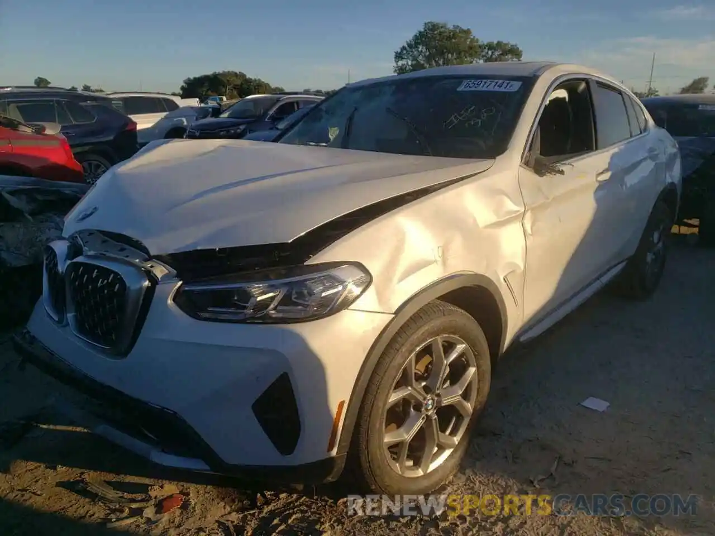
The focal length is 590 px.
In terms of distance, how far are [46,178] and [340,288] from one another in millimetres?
5438

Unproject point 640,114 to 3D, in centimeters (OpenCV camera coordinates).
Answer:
(222, -120, 460)

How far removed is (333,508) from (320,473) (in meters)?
0.48

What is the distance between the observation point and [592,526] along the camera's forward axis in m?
2.29

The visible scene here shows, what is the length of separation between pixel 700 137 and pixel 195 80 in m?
47.0

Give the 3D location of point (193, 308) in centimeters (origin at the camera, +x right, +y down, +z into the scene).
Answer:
(-55, 13, 196)

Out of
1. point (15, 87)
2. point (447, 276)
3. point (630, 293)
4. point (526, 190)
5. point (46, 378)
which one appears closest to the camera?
point (447, 276)

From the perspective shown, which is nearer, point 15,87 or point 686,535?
point 686,535

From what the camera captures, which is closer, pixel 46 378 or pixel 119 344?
pixel 119 344

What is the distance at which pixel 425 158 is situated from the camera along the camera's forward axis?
2.90m

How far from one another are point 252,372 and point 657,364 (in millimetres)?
2888

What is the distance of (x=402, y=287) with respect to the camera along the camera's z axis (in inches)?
82.7

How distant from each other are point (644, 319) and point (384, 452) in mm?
3073

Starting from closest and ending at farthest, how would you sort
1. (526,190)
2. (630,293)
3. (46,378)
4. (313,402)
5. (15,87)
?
(313,402), (526,190), (46,378), (630,293), (15,87)

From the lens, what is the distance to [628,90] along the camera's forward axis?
4527 millimetres

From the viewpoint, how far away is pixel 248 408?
190 centimetres

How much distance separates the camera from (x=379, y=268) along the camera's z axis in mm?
2049

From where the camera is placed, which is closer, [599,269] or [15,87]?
[599,269]

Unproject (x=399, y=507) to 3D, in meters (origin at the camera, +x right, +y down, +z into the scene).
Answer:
(0.17, 0.97, 2.37)

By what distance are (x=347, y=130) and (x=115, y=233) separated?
1.75 meters

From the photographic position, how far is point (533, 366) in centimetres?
369

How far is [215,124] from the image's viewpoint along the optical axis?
13.3 meters

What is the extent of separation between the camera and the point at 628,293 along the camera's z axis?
469 cm
